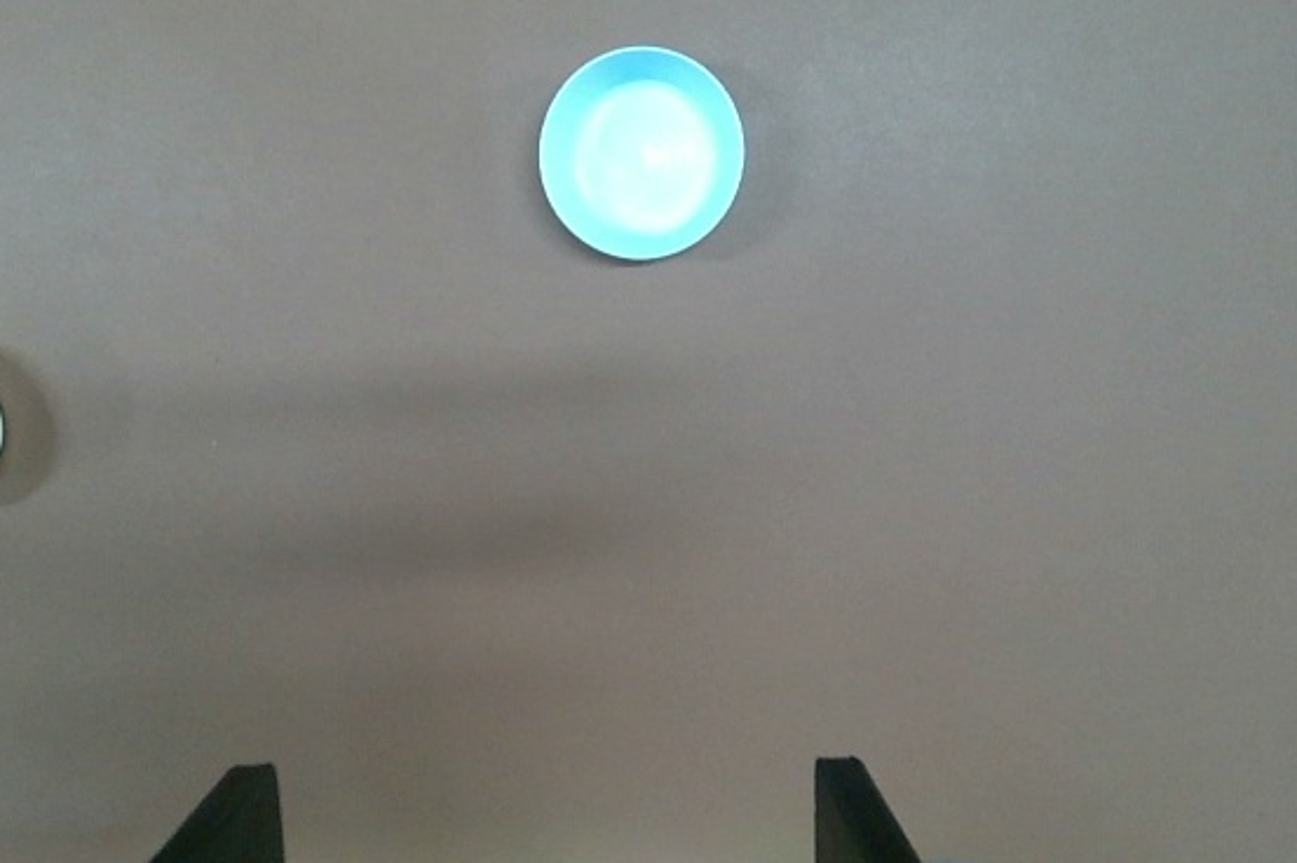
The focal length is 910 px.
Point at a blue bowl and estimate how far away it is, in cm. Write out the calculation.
Position in the image: (641, 134)
Opposite edges: (641, 48), (641, 259)
Span in the image = 259 - 48 = 211 px
Actual span ~ 12.4 cm
Distance = focal length * actual span / span in the image = 910 * 12.4 / 211 = 53.5 cm
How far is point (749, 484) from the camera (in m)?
0.61
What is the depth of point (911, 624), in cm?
62.0
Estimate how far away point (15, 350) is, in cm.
63.4
